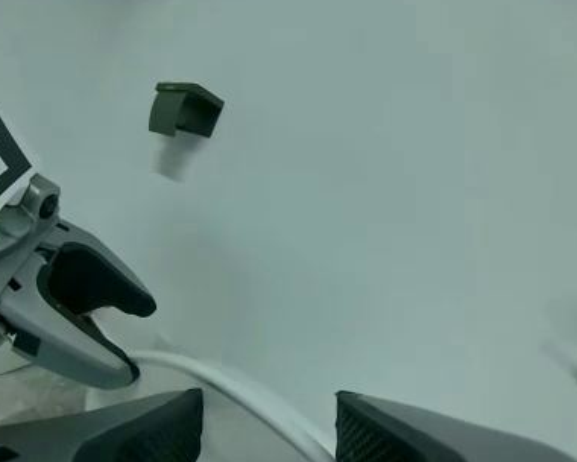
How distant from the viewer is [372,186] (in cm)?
43.2

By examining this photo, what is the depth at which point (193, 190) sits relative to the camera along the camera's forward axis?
603 millimetres

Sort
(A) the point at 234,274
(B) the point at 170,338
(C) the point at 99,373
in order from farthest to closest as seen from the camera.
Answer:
(B) the point at 170,338, (A) the point at 234,274, (C) the point at 99,373

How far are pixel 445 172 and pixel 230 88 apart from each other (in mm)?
544

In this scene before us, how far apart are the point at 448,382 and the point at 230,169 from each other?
26.57 inches

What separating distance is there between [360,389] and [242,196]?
51.3 centimetres

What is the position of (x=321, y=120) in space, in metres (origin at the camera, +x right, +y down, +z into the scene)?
(0.070, -0.233, 0.477)

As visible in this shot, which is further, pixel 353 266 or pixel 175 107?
pixel 175 107

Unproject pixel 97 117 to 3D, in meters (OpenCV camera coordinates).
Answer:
(-0.892, -0.592, 0.878)

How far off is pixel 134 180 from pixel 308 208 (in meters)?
0.64

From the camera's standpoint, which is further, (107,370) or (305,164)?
(305,164)

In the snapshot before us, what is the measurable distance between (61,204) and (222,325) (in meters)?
1.35

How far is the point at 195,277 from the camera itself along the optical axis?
58.9cm

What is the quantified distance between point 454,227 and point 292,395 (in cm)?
50.9

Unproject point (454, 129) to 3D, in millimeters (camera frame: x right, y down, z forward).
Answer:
(307, -197, 377)

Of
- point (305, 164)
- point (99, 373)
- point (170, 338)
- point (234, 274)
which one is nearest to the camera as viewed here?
point (99, 373)

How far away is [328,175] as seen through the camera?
46.6cm

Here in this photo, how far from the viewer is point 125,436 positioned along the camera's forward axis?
0.115 ft

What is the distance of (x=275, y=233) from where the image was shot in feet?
1.65

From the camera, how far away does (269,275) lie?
50.5cm

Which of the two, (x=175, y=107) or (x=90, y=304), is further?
(x=175, y=107)

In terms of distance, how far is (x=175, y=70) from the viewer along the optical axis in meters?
0.67

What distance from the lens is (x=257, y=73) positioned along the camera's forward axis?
544mm
